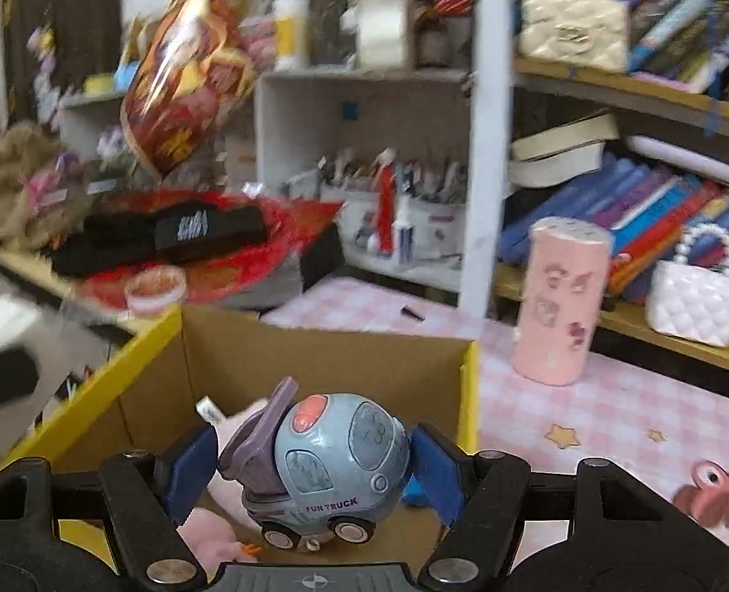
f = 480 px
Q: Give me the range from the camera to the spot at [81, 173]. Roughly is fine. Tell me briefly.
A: The spot at [81, 173] lies at roughly 0.85 m from the camera.
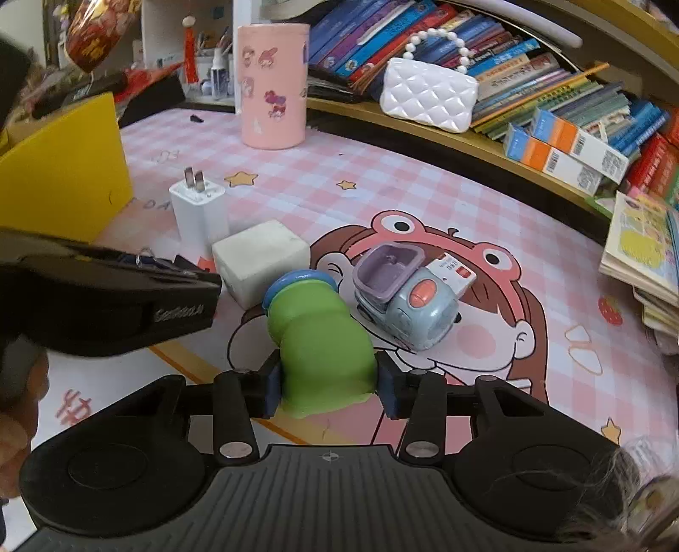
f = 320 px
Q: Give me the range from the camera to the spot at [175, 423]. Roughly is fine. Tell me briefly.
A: The spot at [175, 423] lies at roughly 0.06 m from the camera.
